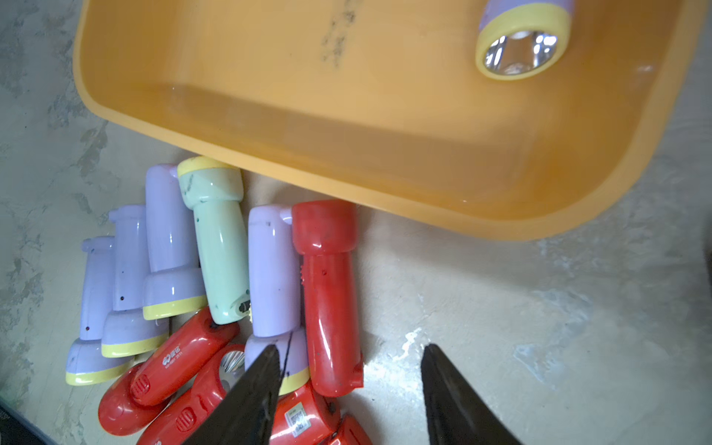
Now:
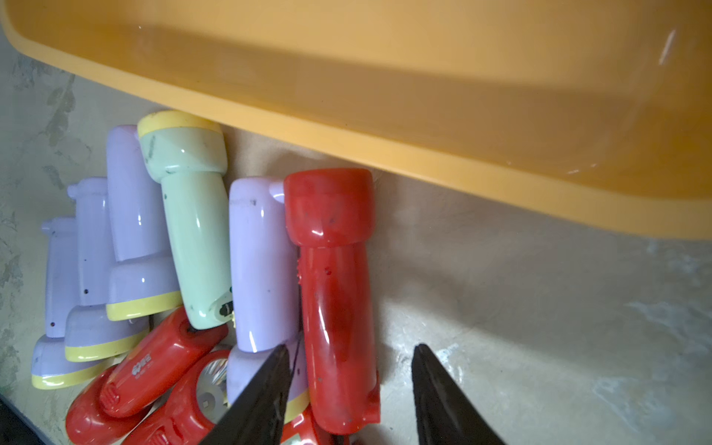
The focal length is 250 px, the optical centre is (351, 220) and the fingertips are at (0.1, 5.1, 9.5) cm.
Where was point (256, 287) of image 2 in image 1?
[269, 287]
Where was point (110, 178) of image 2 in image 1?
[148, 205]
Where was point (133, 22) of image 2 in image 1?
[167, 82]
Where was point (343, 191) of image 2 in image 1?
[335, 215]
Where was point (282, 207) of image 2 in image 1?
[289, 227]
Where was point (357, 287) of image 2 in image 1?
[345, 284]
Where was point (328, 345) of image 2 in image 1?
[324, 330]
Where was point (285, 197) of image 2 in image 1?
[292, 220]
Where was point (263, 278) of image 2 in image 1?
[275, 280]
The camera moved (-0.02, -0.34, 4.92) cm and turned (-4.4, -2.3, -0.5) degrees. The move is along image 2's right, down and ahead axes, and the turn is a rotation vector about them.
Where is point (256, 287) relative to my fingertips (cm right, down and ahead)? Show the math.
In image 1: (269, 287)
Lens distortion: small
Corrected for the turn = (269, 287) rotated by (4.4, 2.3, 0.5) degrees = (281, 265)
Parallax in x = 281 - 256 = 25 px
Pixels from centre = 281 - 351 = -70 px
Depth = (focal length × move right - pixels from centre × move ahead) / parallax = (250 × (-0.02) - (-70) × 4.92) / 25 = (-5 - (-344.4)) / 25 = 339.4 / 25 = 13.6 cm
Right of the camera ≈ -5.2 cm
Down from the camera ≈ 3.4 cm
From the fingertips = (right, down, depth) - fingertips = (-5.2, 3.4, 13.6) - (0.1, 5.1, 9.5) = (-5.3, -1.7, 4.1) cm
Is that point where the fingertips would close? no
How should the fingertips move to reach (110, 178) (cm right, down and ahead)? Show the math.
In image 1: (148, 205)
Lens distortion: small
Corrected for the turn = (148, 205) rotated by (4.4, 2.3, 0.5) degrees = (163, 185)
Parallax in x = 163 - 110 = 53 px
Pixels from centre = 163 - 351 = -188 px
Depth = (focal length × move right - pixels from centre × move ahead) / parallax = (250 × (-0.02) - (-188) × 4.92) / 53 = (-5 - (-924.96)) / 53 = 919.96 / 53 = 17.4 cm
Right of the camera ≈ -16.8 cm
Down from the camera ≈ -2.7 cm
From the fingertips = (right, down, depth) - fingertips = (-16.8, -2.7, 17.4) - (0.1, 5.1, 9.5) = (-16.9, -7.8, 7.9) cm
Is that point where the fingertips would close? no
